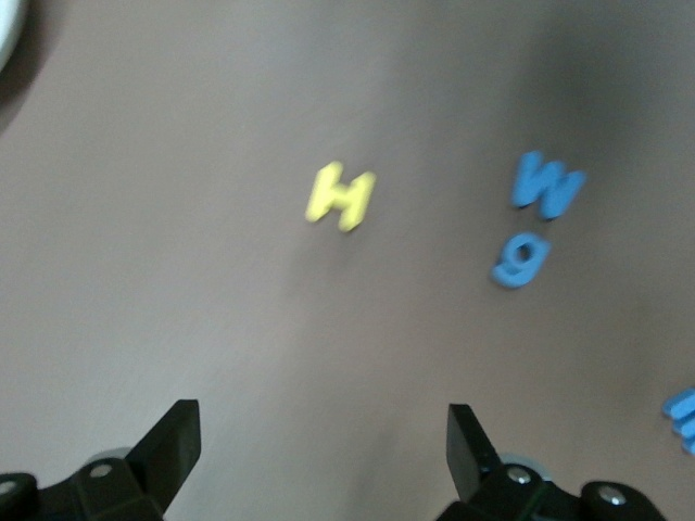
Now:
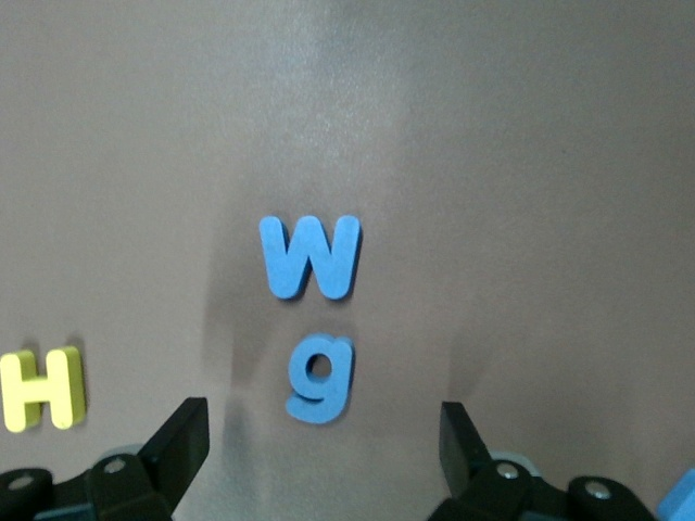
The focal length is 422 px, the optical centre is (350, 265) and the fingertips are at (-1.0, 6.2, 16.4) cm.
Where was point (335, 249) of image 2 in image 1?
[565, 187]
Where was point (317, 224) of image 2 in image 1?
[562, 168]
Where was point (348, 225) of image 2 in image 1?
[578, 177]
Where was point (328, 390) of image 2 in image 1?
[524, 267]
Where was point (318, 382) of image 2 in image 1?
[520, 261]
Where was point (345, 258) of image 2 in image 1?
[569, 195]
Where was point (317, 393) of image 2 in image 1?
[516, 268]
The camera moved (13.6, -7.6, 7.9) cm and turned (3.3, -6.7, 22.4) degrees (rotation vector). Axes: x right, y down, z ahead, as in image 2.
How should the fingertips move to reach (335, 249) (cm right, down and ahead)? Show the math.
In image 1: (565, 187)
Lens distortion: small
Corrected for the turn = (565, 187) rotated by (-3.3, 6.7, -22.4) degrees = (581, 118)
Disparity in x = 581 - 335 = 246 px
Pixels from centre = 581 - 350 = 231 px
Depth = (focal length * move right - pixels from centre * move ahead) / disparity = (422 * 13.6 - 231 * 7.9) / 246 = (5739.2 - 1824.9) / 246 = 3914.3 / 246 = 15.9 cm
Right of the camera = (x - centre x) * depth / focal length = (335 - 350) * 15.9 / 422 = -0.6 cm
Down from the camera = (y - centre y) * depth / focal length = (249 - 265) * 15.9 / 422 = -0.6 cm
From the fingertips = (right, down, depth) - fingertips = (-0.6, -0.6, 15.9) - (-1.0, 6.2, 16.4) = (0.4, -6.8, -0.5) cm
Is that point where the fingertips would close? no
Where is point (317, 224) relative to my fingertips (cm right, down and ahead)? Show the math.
In image 1: (562, 168)
Lens distortion: small
Corrected for the turn = (562, 168) rotated by (-3.3, 6.7, -22.4) degrees = (570, 101)
Disparity in x = 570 - 317 = 253 px
Pixels from centre = 570 - 350 = 220 px
Depth = (focal length * move right - pixels from centre * move ahead) / disparity = (422 * 13.6 - 220 * 7.9) / 253 = (5739.2 - 1738) / 253 = 4001.2 / 253 = 15.8 cm
Right of the camera = (x - centre x) * depth / focal length = (317 - 350) * 15.8 / 422 = -1.2 cm
Down from the camera = (y - centre y) * depth / focal length = (224 - 265) * 15.8 / 422 = -1.5 cm
From the fingertips = (right, down, depth) - fingertips = (-1.2, -1.5, 15.8) - (-1.0, 6.2, 16.4) = (-0.2, -7.7, -0.6) cm
Is that point where the fingertips would close? no
